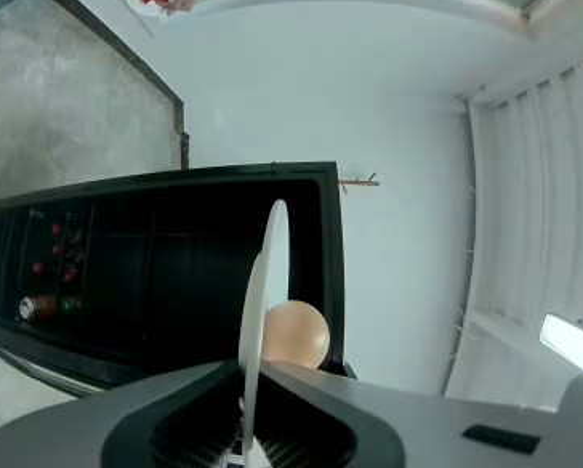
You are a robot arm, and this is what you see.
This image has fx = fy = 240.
The distance between the lens and point x=119, y=185 is 0.4 m.
The distance between the lens and the fridge @ x=167, y=274 is 0.7 m.
The camera is separated from point x=462, y=191 by 2.1 m.
The distance from the camera to point x=176, y=88 is 1.7 m.
Of the food @ x=293, y=335 and point x=42, y=292, the shallower in depth is the food @ x=293, y=335.
Checking point x=313, y=32 against point x=452, y=363, the farther from the camera turns out to be point x=452, y=363.
The z-distance from the camera to point x=356, y=186 is 2.1 m.
